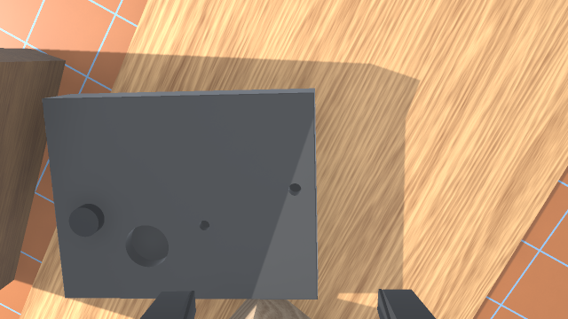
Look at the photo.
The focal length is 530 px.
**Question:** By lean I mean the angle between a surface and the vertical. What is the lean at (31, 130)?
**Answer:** 0 degrees

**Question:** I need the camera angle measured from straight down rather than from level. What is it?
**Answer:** 12 degrees

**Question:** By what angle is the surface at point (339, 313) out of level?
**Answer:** 0 degrees

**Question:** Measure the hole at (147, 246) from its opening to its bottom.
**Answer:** 0.01 m

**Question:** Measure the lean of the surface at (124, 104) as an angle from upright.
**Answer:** 90 degrees

